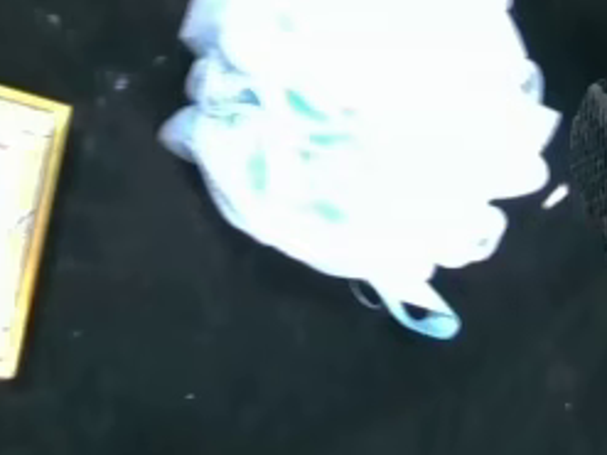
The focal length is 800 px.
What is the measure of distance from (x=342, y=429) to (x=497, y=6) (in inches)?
6.86

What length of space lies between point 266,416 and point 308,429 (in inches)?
0.75

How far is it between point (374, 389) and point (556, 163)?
167 mm

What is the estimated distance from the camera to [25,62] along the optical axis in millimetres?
292

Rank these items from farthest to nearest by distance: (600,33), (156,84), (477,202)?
1. (600,33)
2. (156,84)
3. (477,202)

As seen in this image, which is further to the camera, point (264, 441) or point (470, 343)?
point (470, 343)

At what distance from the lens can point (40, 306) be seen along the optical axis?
0.278m

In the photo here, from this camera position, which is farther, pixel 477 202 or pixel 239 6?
pixel 477 202

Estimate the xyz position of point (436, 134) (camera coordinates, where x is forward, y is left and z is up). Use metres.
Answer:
(0.272, -0.044, 0.032)

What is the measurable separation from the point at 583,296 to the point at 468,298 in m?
0.074

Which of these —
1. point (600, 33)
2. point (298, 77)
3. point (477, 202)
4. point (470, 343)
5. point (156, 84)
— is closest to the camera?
point (298, 77)

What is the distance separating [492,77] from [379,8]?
0.049m

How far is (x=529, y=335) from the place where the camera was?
15.34 inches

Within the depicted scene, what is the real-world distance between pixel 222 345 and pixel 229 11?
5.02 inches

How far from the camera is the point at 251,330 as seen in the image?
31.8 centimetres

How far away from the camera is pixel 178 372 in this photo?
11.79 inches

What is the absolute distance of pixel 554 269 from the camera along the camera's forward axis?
40.7 centimetres

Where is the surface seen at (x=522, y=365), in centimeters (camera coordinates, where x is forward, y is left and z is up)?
(38.3, -9.9, -6.2)

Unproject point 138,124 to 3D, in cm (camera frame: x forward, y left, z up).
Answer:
(31.1, 6.6, 4.1)

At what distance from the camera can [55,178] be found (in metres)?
0.289

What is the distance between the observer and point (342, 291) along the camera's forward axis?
0.344 metres

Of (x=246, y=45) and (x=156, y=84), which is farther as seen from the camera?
(x=156, y=84)

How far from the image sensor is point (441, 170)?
0.913ft
